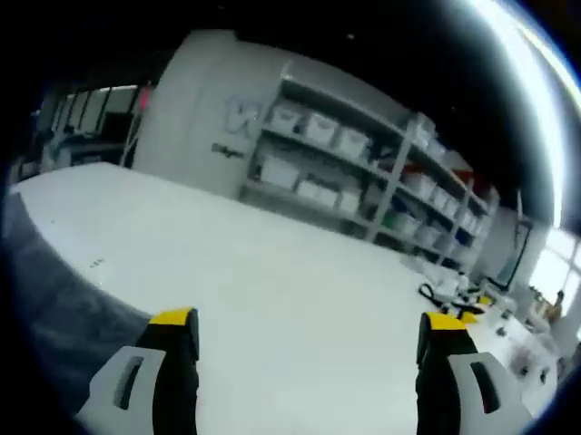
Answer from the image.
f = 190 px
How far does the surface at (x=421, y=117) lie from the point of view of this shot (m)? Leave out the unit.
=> 1.75
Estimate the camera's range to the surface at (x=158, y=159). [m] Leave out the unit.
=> 1.81
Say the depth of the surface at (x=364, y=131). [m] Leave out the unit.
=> 2.24
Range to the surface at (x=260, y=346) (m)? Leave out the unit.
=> 0.19
